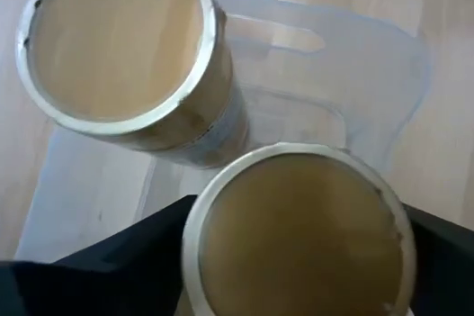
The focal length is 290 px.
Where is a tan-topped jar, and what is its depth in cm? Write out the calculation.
Location: (299, 247)
Edge pixels: (184, 230), (410, 230)
Apparent size = 410 − 184 = 226 px
Real size ≈ 5.9 cm
Distance from the camera = focal length × real size ÷ apparent size = 290 × 5.9 ÷ 226 = 7.6 cm
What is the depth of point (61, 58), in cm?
8.1
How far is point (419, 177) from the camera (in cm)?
18.8
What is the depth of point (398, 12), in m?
0.196
